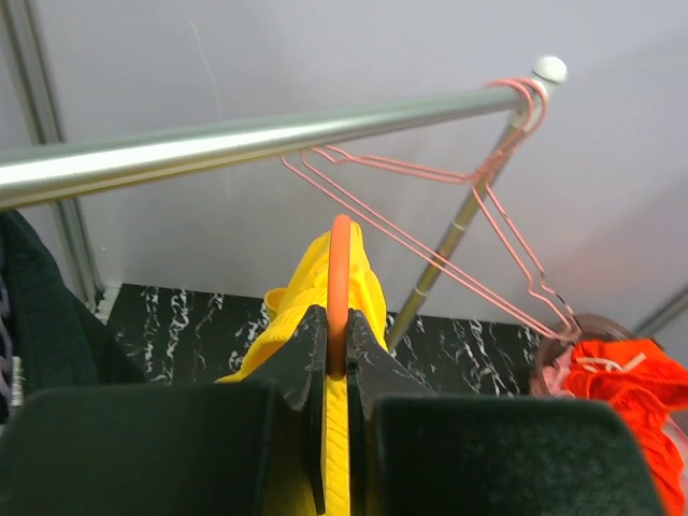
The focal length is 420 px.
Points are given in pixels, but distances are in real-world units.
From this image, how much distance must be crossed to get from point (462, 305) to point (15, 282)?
0.783m

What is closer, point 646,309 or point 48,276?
point 48,276

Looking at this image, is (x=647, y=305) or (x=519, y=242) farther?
(x=647, y=305)

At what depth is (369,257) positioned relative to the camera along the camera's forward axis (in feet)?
2.535

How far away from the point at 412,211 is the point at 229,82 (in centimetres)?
34.2

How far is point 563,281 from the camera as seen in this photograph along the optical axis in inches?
33.94

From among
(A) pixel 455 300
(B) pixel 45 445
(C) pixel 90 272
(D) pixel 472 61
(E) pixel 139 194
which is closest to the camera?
(B) pixel 45 445

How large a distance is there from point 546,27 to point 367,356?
0.566 m

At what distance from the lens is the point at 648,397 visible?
703mm

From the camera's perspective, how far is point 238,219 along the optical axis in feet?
2.261

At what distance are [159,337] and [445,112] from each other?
2.052ft

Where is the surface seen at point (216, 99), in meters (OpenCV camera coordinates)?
(-0.168, -0.211, 0.541)

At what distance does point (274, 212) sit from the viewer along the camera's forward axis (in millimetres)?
683

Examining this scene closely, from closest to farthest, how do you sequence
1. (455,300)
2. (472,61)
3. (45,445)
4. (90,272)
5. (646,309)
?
(45,445) < (472,61) < (90,272) < (455,300) < (646,309)

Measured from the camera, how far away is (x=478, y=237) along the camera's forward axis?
2.474 feet

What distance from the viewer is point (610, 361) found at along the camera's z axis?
2.518 feet

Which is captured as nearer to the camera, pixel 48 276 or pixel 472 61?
pixel 48 276

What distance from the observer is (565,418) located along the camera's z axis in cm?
3.8

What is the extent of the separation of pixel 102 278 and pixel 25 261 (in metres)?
0.520

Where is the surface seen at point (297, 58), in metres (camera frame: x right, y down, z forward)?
(-0.059, -0.250, 0.512)

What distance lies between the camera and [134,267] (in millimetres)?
751

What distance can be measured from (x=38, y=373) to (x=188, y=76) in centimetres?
39.3

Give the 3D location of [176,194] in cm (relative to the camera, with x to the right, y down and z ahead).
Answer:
(-26.0, -10.5, 64.4)
